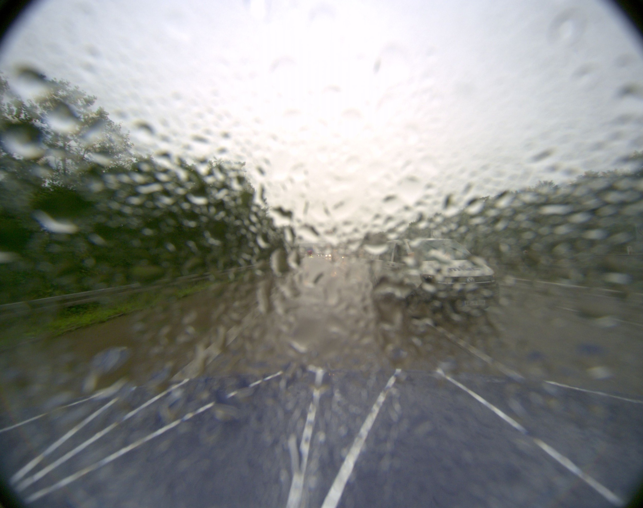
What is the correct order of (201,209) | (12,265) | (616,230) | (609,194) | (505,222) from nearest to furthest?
(12,265) → (201,209) → (616,230) → (609,194) → (505,222)

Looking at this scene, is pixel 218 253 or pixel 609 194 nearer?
pixel 218 253

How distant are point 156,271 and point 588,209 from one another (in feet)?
171

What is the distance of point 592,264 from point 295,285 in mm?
13265

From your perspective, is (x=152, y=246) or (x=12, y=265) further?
(x=152, y=246)

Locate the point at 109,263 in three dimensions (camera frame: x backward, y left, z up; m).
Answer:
(-10.13, 9.58, -0.31)

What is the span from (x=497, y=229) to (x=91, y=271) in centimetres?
5913

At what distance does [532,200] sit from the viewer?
40658 millimetres

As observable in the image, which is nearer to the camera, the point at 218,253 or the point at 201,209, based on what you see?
the point at 201,209

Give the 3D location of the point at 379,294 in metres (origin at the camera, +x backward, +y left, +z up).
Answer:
(-8.25, -2.07, -1.38)

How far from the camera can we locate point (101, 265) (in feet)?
32.7

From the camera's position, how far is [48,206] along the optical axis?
763cm

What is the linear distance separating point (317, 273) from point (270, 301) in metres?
9.77

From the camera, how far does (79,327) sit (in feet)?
17.5

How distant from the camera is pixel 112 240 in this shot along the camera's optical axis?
1061 cm

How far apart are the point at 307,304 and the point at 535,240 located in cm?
4630

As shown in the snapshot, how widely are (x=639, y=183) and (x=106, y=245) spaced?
48.5 m

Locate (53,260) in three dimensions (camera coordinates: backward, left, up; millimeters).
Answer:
(-7748, 9222, -150)

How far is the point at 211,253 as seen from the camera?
19630mm

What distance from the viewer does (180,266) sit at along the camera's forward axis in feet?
51.4

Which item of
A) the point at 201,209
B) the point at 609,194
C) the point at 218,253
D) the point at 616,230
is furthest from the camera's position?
the point at 609,194

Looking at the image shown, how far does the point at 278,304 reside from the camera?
24.9ft

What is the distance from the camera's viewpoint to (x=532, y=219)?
1601 inches
